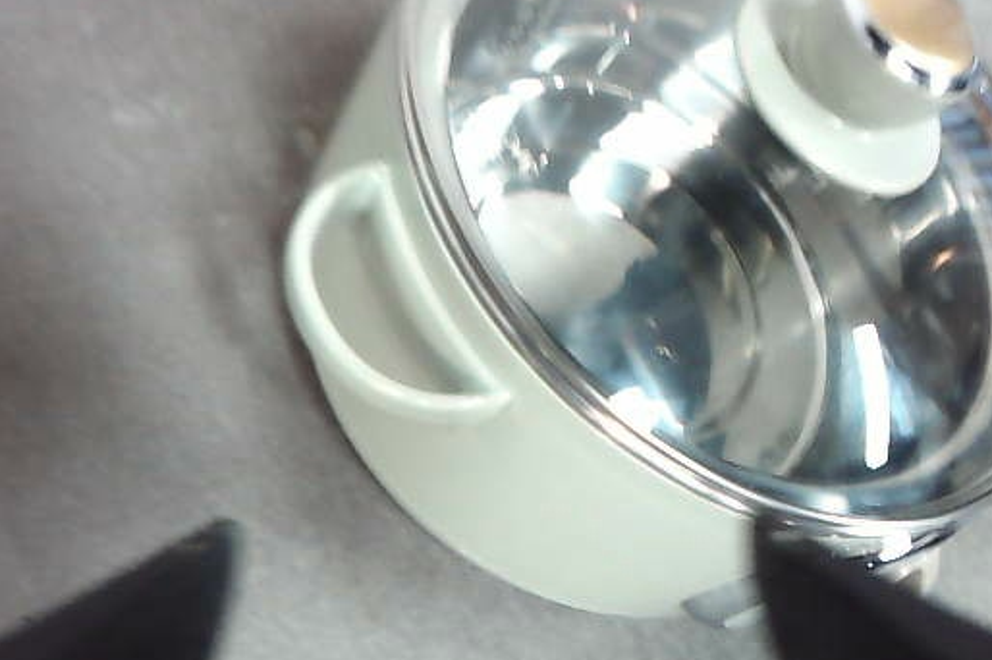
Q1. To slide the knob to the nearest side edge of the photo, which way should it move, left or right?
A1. right

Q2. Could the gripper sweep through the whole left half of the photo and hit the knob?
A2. no

